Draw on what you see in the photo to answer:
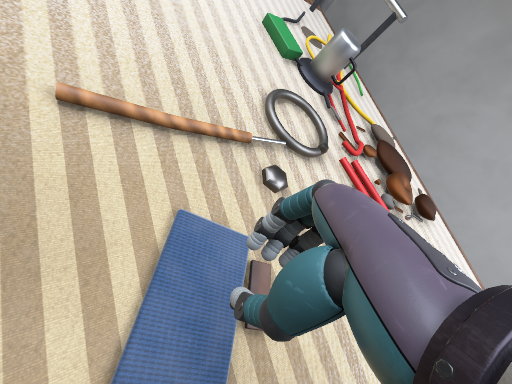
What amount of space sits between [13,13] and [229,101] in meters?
0.331

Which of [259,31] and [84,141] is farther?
[259,31]

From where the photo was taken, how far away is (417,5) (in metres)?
2.008

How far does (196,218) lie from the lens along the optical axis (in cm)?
33.2

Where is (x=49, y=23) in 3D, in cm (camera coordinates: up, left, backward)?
(24.6, 30.2, -34.7)

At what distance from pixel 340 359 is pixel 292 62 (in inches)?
30.91

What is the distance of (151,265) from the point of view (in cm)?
28.6

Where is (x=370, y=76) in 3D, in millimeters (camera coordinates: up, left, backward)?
(1140, -1130, -2347)

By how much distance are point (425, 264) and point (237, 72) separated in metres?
0.586

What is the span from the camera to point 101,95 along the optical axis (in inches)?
12.65

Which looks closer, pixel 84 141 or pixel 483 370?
pixel 483 370

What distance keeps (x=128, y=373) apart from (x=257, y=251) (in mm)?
212

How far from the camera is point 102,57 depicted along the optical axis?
1.224 feet

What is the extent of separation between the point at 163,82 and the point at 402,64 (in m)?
2.445

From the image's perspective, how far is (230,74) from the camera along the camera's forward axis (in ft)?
1.791

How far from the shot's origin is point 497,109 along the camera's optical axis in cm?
169.6

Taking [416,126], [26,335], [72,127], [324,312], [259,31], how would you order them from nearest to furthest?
[324,312] → [26,335] → [72,127] → [259,31] → [416,126]

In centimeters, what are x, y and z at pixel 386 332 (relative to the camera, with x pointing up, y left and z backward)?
(-3.9, -3.6, -6.6)

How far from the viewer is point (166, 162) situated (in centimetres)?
35.7

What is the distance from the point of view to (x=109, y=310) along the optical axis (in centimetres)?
24.6

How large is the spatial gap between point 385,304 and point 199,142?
384mm

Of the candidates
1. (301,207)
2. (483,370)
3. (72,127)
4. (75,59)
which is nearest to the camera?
(483,370)

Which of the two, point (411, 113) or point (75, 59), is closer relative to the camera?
point (75, 59)
